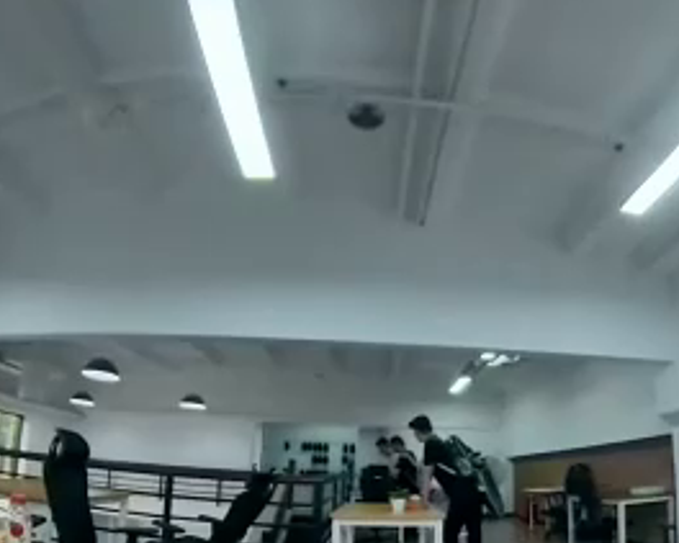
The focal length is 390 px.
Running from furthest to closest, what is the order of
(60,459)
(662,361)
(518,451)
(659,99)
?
(518,451) → (662,361) → (659,99) → (60,459)

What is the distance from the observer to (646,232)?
3163 mm

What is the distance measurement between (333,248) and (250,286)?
0.815 m

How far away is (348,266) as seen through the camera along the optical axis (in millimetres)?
3575

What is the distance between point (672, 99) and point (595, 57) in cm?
65.1

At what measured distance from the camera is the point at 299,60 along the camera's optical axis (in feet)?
9.119

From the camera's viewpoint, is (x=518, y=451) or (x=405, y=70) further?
(x=518, y=451)

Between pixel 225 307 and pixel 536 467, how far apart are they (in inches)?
189.70

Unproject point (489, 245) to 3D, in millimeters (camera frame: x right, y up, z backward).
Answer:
(1415, 290, -3611)

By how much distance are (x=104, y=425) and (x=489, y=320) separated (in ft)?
17.682

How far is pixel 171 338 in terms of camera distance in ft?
11.333

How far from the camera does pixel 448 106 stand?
2.145 meters

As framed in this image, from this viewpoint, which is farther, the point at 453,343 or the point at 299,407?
the point at 299,407

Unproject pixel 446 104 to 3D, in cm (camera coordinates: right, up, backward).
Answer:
(55.8, 95.1, -214.1)

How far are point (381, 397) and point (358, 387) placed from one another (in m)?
0.355

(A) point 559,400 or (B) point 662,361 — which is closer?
(B) point 662,361

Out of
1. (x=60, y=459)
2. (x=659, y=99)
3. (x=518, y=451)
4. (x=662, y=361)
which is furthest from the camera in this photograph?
(x=518, y=451)

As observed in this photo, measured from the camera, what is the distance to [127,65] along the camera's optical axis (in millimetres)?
2938

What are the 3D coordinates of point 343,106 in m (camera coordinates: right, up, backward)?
(0.007, 1.263, -3.044)

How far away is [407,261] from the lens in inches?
140.48

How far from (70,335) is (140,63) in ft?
8.146

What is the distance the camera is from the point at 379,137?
10.604 ft

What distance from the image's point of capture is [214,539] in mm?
2053
